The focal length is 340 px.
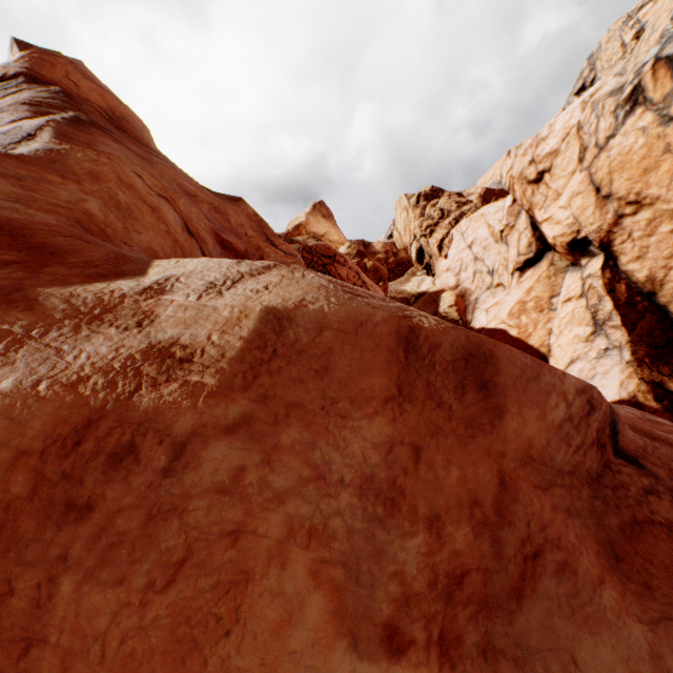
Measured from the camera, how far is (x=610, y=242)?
53.7ft

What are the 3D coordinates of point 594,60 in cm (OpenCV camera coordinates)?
(3970, -4245, 5175)

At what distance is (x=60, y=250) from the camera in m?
2.86

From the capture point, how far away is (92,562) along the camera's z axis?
1424 millimetres

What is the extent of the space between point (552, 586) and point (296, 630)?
1.65 meters

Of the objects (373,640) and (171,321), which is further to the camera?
(171,321)

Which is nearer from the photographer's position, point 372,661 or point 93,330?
point 372,661

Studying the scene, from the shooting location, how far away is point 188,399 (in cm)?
178

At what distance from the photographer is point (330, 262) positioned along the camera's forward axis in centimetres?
2152

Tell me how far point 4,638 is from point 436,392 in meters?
2.41

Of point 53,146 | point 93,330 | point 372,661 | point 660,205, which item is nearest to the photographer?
point 372,661

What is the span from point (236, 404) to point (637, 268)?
20.5 m

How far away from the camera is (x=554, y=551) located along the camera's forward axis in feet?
7.03

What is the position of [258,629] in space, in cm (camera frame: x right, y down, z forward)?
(-33, 123, 141)

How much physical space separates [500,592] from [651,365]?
1805 centimetres

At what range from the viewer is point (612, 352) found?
1541 cm

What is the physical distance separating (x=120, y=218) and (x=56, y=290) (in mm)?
2943

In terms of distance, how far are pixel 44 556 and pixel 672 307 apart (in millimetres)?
21460

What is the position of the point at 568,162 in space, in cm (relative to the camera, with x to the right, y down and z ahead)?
(1265, -950, 1836)

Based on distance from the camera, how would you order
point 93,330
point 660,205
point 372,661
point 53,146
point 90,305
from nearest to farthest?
point 372,661 → point 93,330 → point 90,305 → point 53,146 → point 660,205

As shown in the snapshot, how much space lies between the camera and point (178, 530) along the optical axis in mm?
1509

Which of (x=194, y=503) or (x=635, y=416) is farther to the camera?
(x=635, y=416)

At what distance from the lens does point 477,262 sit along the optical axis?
39375mm
